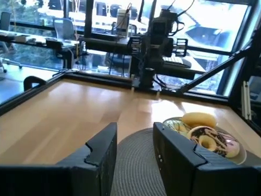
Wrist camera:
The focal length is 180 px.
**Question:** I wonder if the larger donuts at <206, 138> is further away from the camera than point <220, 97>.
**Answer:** No.

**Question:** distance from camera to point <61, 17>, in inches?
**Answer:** Roughly 132.2 in.

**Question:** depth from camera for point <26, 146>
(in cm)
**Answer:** Roughly 34.0 cm.

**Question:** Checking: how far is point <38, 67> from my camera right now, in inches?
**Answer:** Roughly 156.7 in.

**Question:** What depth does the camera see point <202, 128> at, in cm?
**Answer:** Roughly 39.4 cm.

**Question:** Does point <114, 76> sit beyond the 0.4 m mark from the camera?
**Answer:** Yes.

